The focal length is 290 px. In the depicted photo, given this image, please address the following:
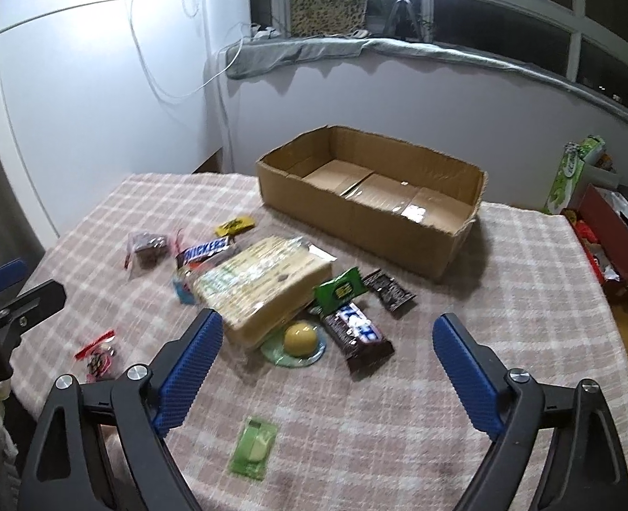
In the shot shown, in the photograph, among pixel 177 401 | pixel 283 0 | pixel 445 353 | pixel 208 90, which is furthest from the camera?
pixel 283 0

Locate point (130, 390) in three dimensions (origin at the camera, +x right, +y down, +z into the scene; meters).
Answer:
(-0.050, 0.038, 0.061)

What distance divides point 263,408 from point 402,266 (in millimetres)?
189

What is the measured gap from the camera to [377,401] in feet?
0.62

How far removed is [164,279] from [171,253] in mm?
42

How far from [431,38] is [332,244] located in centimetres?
137.0

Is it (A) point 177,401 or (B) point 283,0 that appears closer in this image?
(A) point 177,401

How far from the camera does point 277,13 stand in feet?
3.38

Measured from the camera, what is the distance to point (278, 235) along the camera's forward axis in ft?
1.10

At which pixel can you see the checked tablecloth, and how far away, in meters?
(487, 314), 0.234 meters

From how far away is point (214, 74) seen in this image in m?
0.69

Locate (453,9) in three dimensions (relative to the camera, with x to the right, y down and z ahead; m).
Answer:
(0.664, -1.170, 0.877)

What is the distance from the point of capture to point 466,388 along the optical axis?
7.5 cm

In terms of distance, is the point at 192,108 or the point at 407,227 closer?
the point at 407,227

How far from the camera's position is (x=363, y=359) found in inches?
8.05

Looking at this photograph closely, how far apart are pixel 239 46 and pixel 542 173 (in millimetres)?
989

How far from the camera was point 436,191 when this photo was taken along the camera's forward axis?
371 mm

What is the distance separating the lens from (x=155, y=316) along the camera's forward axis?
0.25 m
